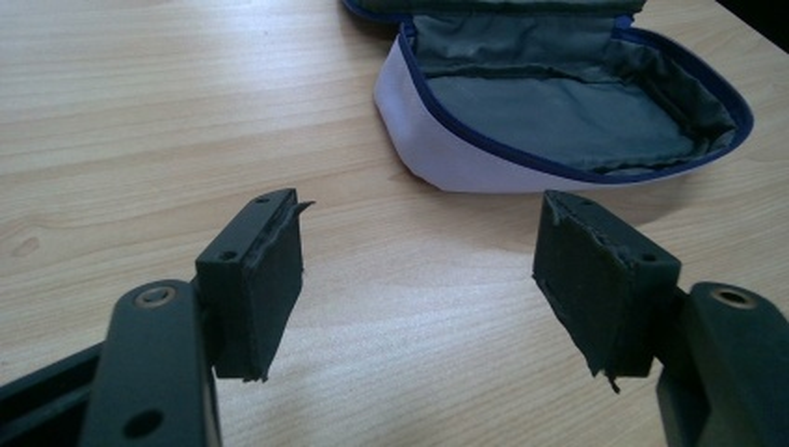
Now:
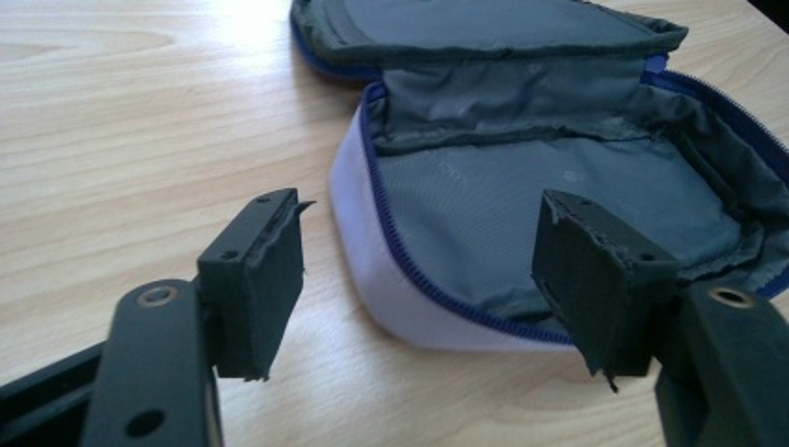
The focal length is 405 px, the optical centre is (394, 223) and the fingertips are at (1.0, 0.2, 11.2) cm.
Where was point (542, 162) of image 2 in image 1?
[536, 92]
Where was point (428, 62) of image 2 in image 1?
[447, 11]
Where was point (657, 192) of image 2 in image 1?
[627, 117]
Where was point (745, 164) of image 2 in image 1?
[693, 94]
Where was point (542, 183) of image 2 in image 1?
[536, 105]
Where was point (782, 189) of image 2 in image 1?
[721, 107]
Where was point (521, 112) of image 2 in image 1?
[518, 57]
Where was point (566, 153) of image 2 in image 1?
[554, 88]
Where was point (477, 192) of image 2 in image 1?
[486, 108]
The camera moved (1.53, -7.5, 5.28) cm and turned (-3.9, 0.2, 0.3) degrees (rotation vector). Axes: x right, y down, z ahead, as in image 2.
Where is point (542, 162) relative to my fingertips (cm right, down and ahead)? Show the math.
Match in image 1: (536, 92)
Lens distortion: small
Without the rotation = (536, 92) rotated by (3.9, -0.2, -0.3) degrees = (537, 60)
Parallax in y = 60 − 162 = -102 px
Pixels from centre = 60 − 223 = -163 px
Depth = (focal length × move down − pixels from centre × move ahead) ÷ parallax = (405 × (-7.5) − (-163) × 5.28) ÷ (-102) = (-3037.5 − (-860.64)) ÷ (-102) = -2176.86 ÷ (-102) = 21.3 cm
Right of the camera = (x − centre x) × depth ÷ focal length = (542 − 394) × 21.3 ÷ 405 = 7.8 cm
Down from the camera = (y − centre y) × depth ÷ focal length = (162 − 223) × 21.3 ÷ 405 = -3.2 cm
From the fingertips = (right, down, depth) − fingertips = (7.8, -3.2, 21.3) − (1.0, 0.2, 11.2) = (6.8, -3.4, 10.1) cm
Between the fingers? no
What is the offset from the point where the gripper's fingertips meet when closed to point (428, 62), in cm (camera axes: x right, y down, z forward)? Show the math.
Match in image 1: (447, 11)
Lens distortion: small
Without the rotation = (447, 11) rotated by (3.9, -0.2, -0.3) degrees = (446, -26)
Parallax in y = -26 − 62 = -88 px
Pixels from centre = -26 − 223 = -249 px
Depth = (focal length × move down − pixels from centre × move ahead) ÷ parallax = (405 × (-7.5) − (-249) × 5.28) ÷ (-88) = (-3037.5 − (-1314.72)) ÷ (-88) = -1722.78 ÷ (-88) = 19.6 cm
Right of the camera = (x − centre x) × depth ÷ focal length = (428 − 394) × 19.6 ÷ 405 = 1.6 cm
Down from the camera = (y − centre y) × depth ÷ focal length = (62 − 223) × 19.6 ÷ 405 = -7.8 cm
From the fingertips = (right, down, depth) − fingertips = (1.6, -7.8, 19.6) − (1.0, 0.2, 11.2) = (0.6, -8.0, 8.4) cm
Between the fingers? no
